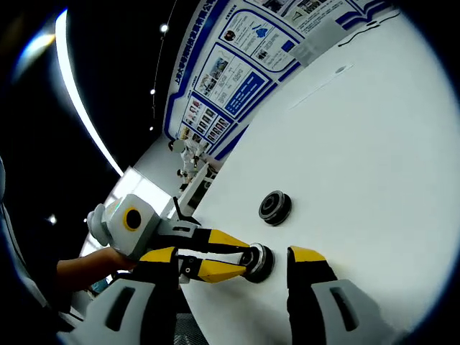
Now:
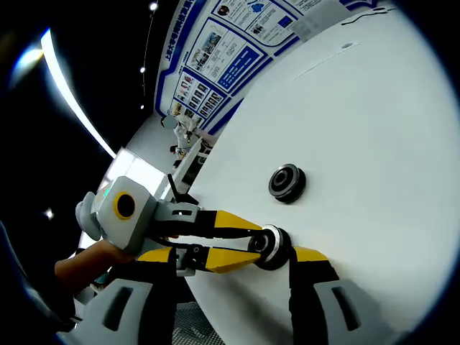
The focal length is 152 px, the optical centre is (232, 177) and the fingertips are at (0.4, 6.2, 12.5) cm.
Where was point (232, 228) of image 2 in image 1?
[223, 245]
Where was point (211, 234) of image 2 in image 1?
[206, 249]
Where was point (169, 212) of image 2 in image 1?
[170, 228]
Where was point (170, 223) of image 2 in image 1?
[171, 237]
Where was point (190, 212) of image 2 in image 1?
[188, 229]
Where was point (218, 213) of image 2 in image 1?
[213, 231]
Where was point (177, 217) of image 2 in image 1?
[177, 232]
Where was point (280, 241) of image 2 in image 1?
[263, 257]
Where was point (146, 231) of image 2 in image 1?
[149, 243]
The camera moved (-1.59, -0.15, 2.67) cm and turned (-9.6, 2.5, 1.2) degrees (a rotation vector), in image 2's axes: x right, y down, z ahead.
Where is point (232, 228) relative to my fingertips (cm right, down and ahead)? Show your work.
In image 1: (223, 245)
Lens distortion: small
Without the rotation = (223, 245) rotated by (9.6, -2.5, -1.2) degrees = (218, 217)
Parallax in x = 218 − 232 = -14 px
Pixels from centre = 218 − 232 = -14 px
Depth = (focal length × move right − pixels from centre × move ahead) ÷ parallax = (152 × (-1.59) − (-14) × 2.67) ÷ (-14) = (-241.68 − (-37.38)) ÷ (-14) = -204.3 ÷ (-14) = 14.6 cm
Right of the camera ≈ 0.0 cm
Down from the camera ≈ 5.1 cm
Offset = (right, down, depth) − fingertips = (0.0, 5.1, 14.6) − (0.4, 6.2, 12.5) = (-0.4, -1.1, 2.1) cm
If I closed now, would that point be between the fingertips? no
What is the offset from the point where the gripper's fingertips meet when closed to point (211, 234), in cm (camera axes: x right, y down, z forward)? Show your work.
In image 1: (206, 249)
Lens distortion: too large to triangulate
Depth ≈ 14.8 cm
Right of the camera ≈ -2.2 cm
Down from the camera ≈ 5.8 cm
Offset = (right, down, depth) − fingertips = (-2.2, 5.8, 14.8) − (0.4, 6.2, 12.5) = (-2.6, -0.4, 2.3) cm
If I closed now, would that point be between the fingertips? no
